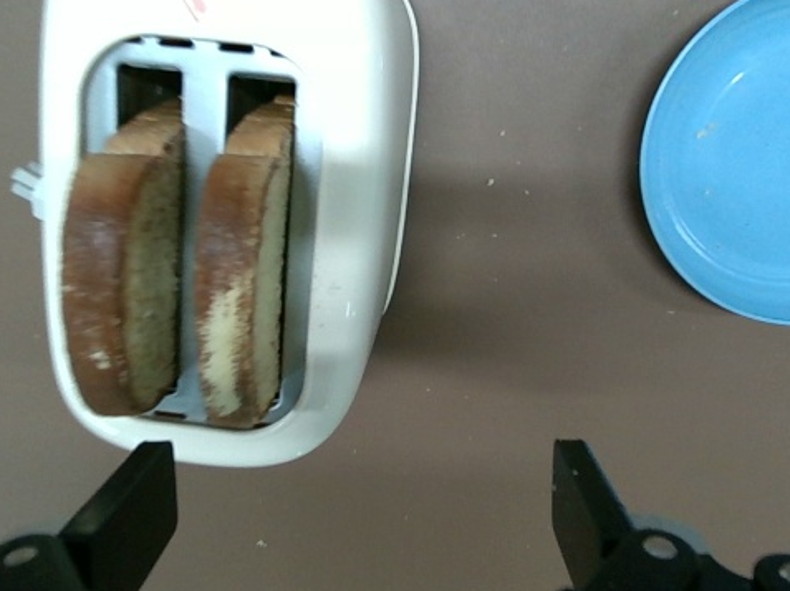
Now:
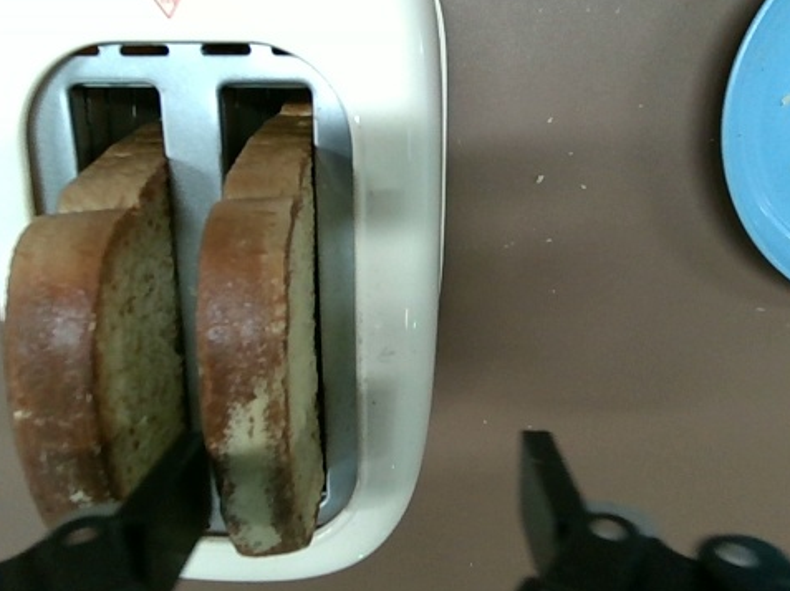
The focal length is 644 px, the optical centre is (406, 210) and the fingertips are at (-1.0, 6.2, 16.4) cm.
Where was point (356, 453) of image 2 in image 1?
[304, 366]
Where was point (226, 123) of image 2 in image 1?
[231, 103]
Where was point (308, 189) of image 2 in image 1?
[287, 156]
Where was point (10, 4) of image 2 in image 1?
[83, 0]
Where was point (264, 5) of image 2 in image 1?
[267, 18]
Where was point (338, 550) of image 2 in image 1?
[282, 443]
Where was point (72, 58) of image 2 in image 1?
[122, 44]
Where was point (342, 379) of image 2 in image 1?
[299, 310]
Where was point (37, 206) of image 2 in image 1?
[83, 154]
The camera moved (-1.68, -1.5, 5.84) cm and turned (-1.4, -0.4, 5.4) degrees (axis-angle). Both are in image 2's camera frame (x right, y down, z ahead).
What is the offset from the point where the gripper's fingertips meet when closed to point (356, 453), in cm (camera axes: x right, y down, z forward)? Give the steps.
Same point in image 1: (304, 366)
Lens distortion: small
Corrected for the turn = (304, 366) rotated by (1.4, 0.4, -5.4) degrees = (323, 358)
Disparity in y = 358 - 453 = -95 px
Pixels from centre = 358 - 210 = 148 px
Depth = (focal length * move down - pixels from centre * move ahead) / disparity = (644 * (-1.5) - 148 * 5.84) / (-95) = (-966 - 864.32) / (-95) = -1830.32 / (-95) = 19.3 cm
Right of the camera = (x - centre x) * depth / focal length = (356 - 406) * 19.3 / 644 = -1.5 cm
Down from the camera = (y - centre y) * depth / focal length = (453 - 210) * 19.3 / 644 = 7.3 cm
Offset = (right, down, depth) - fingertips = (-1.5, 7.3, 19.3) - (-1.0, 6.2, 16.4) = (-0.5, 1.1, 2.9) cm
Between the fingers? no
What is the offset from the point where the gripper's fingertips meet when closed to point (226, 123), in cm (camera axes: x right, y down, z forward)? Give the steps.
Same point in image 1: (231, 103)
Lens distortion: small
Corrected for the turn = (231, 103) rotated by (1.4, 0.4, -5.4) degrees = (225, 104)
Disparity in y = 104 - 123 = -19 px
Pixels from centre = 104 - 210 = -106 px
Depth = (focal length * move down - pixels from centre * move ahead) / disparity = (644 * (-1.5) - (-106) * 5.84) / (-19) = (-966 - (-619.04)) / (-19) = -346.96 / (-19) = 18.3 cm
Right of the camera = (x - centre x) * depth / focal length = (226 - 406) * 18.3 / 644 = -5.1 cm
Down from the camera = (y - centre y) * depth / focal length = (123 - 210) * 18.3 / 644 = -2.5 cm
Offset = (right, down, depth) - fingertips = (-5.1, -2.5, 18.3) - (-1.0, 6.2, 16.4) = (-4.1, -8.7, 1.9) cm
Between the fingers? no
